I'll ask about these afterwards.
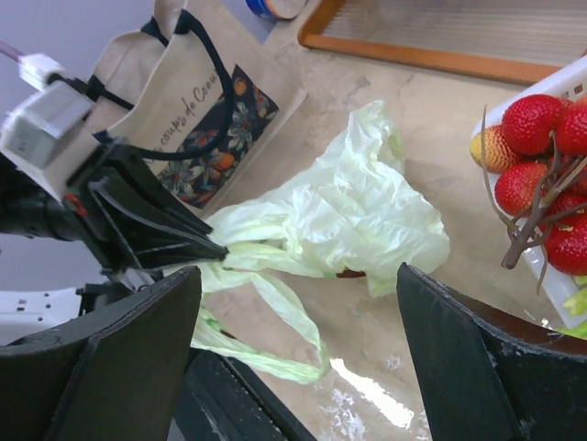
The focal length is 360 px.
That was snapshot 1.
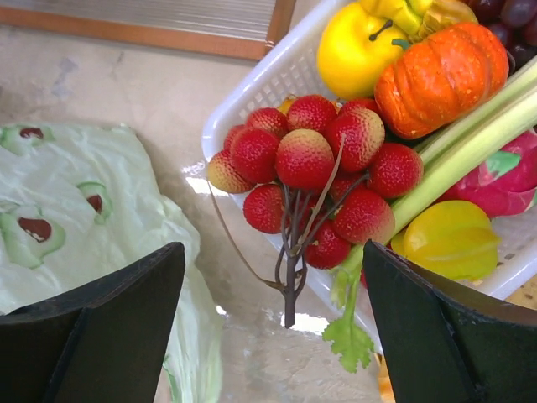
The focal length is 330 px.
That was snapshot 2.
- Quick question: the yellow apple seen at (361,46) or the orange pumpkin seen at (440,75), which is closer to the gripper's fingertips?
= orange pumpkin
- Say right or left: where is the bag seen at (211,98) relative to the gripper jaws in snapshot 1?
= left
